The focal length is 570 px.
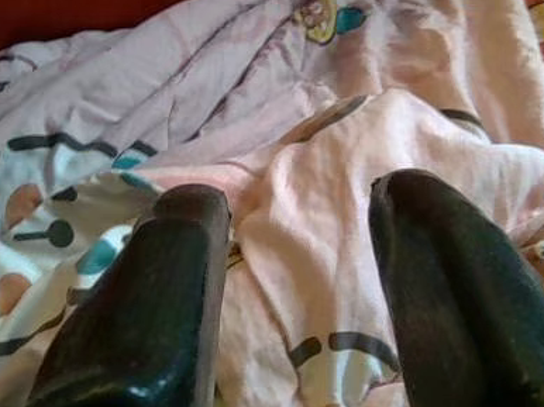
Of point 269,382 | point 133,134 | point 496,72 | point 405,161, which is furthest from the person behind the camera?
point 496,72

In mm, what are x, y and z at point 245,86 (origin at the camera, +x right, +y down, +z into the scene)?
(-25, -106, 514)

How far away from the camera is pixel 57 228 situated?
38.6 cm

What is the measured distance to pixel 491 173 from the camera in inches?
14.97

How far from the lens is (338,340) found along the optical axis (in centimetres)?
32.5

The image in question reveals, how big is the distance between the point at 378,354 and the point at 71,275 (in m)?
0.20

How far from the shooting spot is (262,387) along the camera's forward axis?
315mm

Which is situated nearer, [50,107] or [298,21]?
[50,107]

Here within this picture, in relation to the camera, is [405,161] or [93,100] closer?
[405,161]

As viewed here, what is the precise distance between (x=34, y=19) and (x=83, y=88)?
0.305 ft

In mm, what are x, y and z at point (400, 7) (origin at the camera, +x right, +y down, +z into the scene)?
(145, -221, 632)

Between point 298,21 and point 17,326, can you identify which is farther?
point 298,21

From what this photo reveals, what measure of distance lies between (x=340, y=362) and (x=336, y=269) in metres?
0.05

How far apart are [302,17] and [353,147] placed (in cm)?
26.7

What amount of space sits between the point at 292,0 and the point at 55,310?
420mm

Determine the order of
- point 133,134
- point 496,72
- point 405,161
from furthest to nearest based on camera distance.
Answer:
point 496,72 → point 133,134 → point 405,161

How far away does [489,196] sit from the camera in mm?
372

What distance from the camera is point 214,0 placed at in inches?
22.36

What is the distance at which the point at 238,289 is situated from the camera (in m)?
0.33

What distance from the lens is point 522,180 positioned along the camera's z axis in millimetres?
380

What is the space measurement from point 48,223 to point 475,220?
36.0 centimetres

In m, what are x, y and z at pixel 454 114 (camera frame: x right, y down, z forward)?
(0.161, -0.079, 0.495)

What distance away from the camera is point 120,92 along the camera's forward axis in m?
0.46
